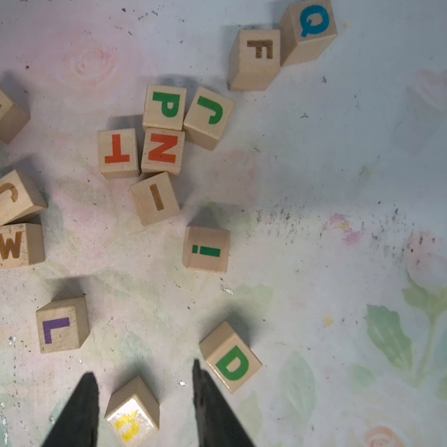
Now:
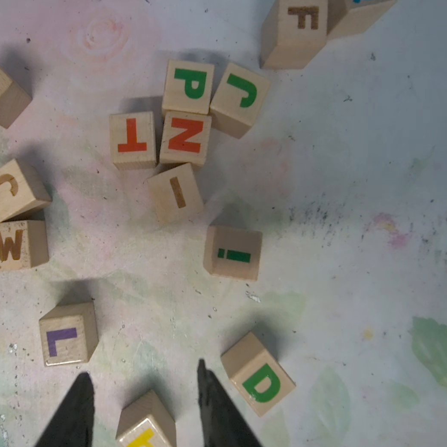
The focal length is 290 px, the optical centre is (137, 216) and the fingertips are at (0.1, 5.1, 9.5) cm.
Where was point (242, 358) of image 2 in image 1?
[216, 342]
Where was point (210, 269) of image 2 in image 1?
[186, 264]
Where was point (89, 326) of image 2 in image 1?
[80, 317]
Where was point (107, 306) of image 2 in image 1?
[97, 300]
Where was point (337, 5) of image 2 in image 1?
[289, 39]
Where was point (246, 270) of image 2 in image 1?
[217, 264]
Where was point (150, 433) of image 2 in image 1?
[135, 413]
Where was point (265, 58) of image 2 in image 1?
[231, 82]
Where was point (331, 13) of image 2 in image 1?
[284, 45]
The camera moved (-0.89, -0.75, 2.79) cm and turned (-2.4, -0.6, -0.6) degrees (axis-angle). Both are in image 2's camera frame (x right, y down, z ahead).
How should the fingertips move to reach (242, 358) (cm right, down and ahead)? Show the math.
Same point in image 1: (216, 342)
Lens distortion: small
With the camera's turn undone = (216, 342) rotated by (2.4, 0.6, 0.6) degrees = (217, 329)
Disparity in y = 329 − 358 = -29 px
Pixels from centre = 329 − 216 = 113 px
Depth = (focal length × move down − pixels from centre × move ahead) / disparity = (290 × (-0.75) − 113 × 2.79) / (-29) = (-217.5 − 315.27) / (-29) = -532.77 / (-29) = 18.4 cm
Right of the camera ≈ 6.7 cm
Down from the camera ≈ 8.4 cm
Offset = (right, down, depth) − fingertips = (6.7, 8.4, 18.4) − (0.1, 5.1, 9.5) = (6.6, 3.3, 8.9) cm
Is that point where the fingertips would close? no
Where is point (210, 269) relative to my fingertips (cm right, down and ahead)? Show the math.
Same point in image 1: (186, 264)
Lens distortion: small
With the camera's turn undone = (186, 264) rotated by (2.4, 0.6, 0.6) degrees = (188, 252)
Disparity in x = 188 − 210 = -22 px
Pixels from centre = 188 − 137 = 51 px
Depth = (focal length × move right − pixels from centre × move ahead) / disparity = (290 × (-0.89) − 51 × 2.79) / (-22) = (-258.1 − 142.29) / (-22) = -400.39 / (-22) = 18.2 cm
Right of the camera ≈ 4.6 cm
Down from the camera ≈ 3.1 cm
Offset = (right, down, depth) − fingertips = (4.6, 3.1, 18.2) − (0.1, 5.1, 9.5) = (4.5, -2.0, 8.7) cm
Is that point where the fingertips would close? no
